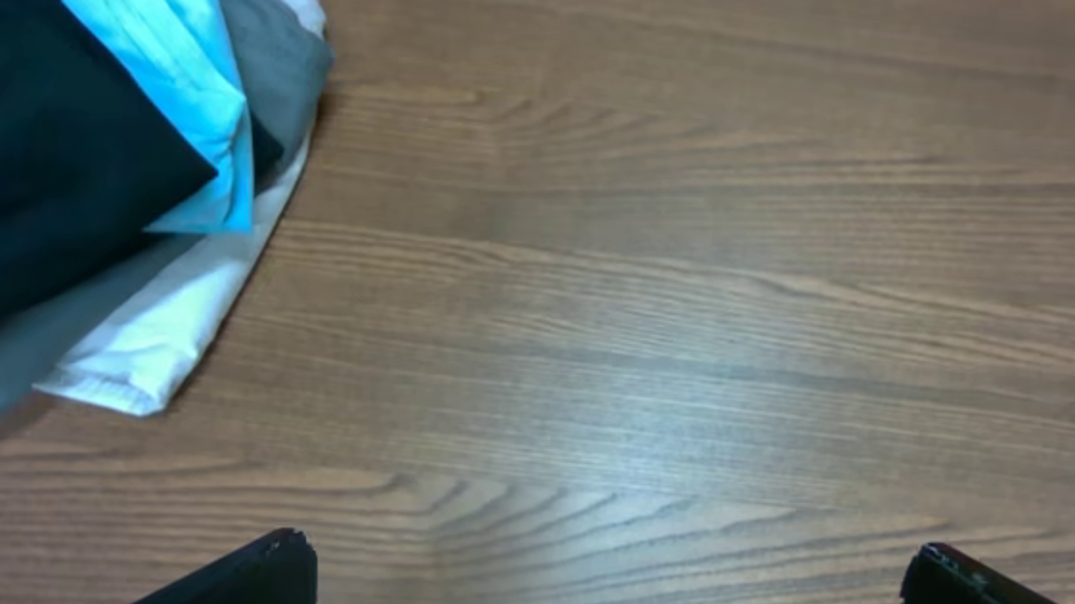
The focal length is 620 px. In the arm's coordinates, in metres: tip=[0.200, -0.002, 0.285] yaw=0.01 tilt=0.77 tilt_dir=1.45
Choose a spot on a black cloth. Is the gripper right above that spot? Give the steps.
Black cloth: pixel (100, 163)
Going straight down, the gripper lands at: (549, 547)
Error right in the picture: about -0.210 m
Error up in the picture: about 0.162 m
Picture right, in the arm's axes = (cos(yaw), sin(yaw)) = (cos(0.01), sin(0.01)) = (1.000, 0.010)
Picture up, in the arm's axes = (-sin(yaw), cos(yaw)) = (-0.010, 1.000)
Move = error right * picture right + error up * picture up = -0.210 * (1.000, 0.010) + 0.162 * (-0.010, 1.000) = (-0.212, 0.160) m
Goal = tip + move = (0.200, -0.002) + (-0.212, 0.160) = (-0.012, 0.158) m
Distance to move = sqrt((-0.212)^2 + 0.160^2) = 0.266 m
Lined up (within 0.02 m)? 0.266 >= 0.02, so no
